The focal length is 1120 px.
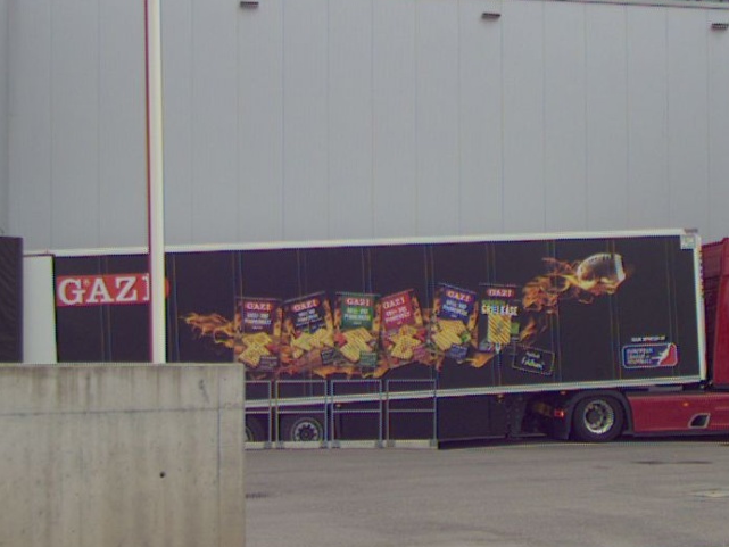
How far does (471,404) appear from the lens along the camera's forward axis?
69.5 feet

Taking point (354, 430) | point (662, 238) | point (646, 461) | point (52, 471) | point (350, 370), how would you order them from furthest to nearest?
1. point (662, 238)
2. point (350, 370)
3. point (354, 430)
4. point (646, 461)
5. point (52, 471)

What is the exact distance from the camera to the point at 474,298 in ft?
69.6

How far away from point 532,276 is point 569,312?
0.96m

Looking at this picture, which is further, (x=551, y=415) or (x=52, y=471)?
(x=551, y=415)

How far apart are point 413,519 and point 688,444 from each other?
1092cm

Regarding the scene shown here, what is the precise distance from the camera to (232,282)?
797 inches

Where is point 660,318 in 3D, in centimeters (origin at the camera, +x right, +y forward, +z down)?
(568, 2200, 85)

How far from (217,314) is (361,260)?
2803 millimetres

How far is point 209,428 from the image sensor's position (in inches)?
272

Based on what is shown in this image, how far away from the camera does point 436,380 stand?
21.0m

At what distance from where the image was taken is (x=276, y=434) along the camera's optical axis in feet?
62.1

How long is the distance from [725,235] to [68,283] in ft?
41.5

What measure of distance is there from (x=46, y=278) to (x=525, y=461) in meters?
9.00

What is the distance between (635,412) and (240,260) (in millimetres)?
8110

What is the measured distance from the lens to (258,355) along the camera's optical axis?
2028cm

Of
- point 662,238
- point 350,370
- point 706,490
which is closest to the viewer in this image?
point 706,490

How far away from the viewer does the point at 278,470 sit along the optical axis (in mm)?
14225

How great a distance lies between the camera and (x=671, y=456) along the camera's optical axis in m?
16.9

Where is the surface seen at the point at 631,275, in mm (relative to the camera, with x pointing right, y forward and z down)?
(5113, 21975, 64)

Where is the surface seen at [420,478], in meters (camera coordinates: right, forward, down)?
(0.65, 13.21, 2.33)

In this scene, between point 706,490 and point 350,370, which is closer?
point 706,490

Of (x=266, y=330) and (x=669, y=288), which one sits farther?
(x=669, y=288)
